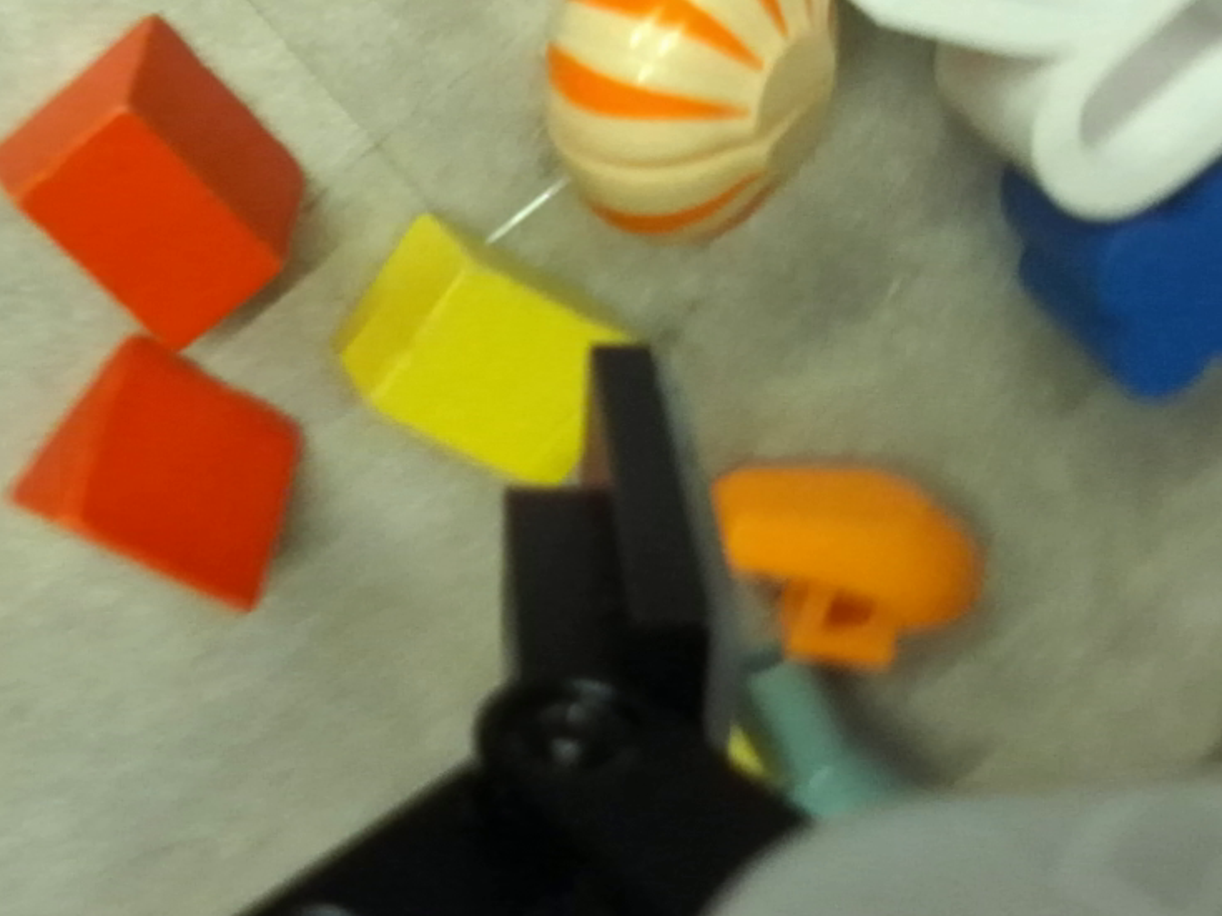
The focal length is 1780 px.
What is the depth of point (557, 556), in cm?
13.1
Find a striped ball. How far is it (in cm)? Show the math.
Pixel: (687, 73)
Endpoints: (545, 68), (834, 75)
Span in pixels = √((834 - 545)² + (75 - 68)²) = 289 px
Actual span ≈ 4.7 cm
Depth = focal length × actual span / span in pixels = 1780 × 4.7 / 289 = 28.9 cm
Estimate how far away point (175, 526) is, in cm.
31.6
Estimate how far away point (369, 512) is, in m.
0.359
